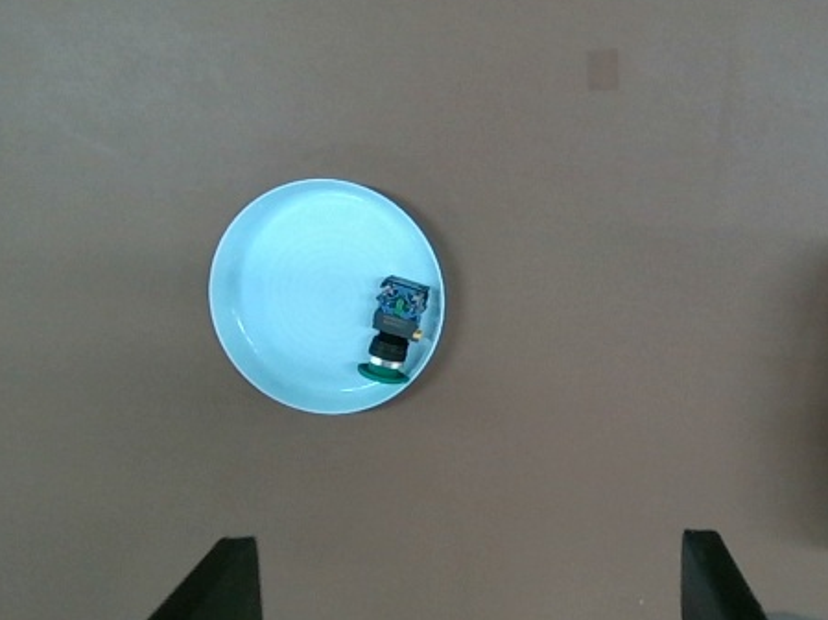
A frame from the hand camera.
Is the light blue plate at (x=307, y=253) at a distance of less than 900 mm from the tips of the gripper fingers?
Yes.
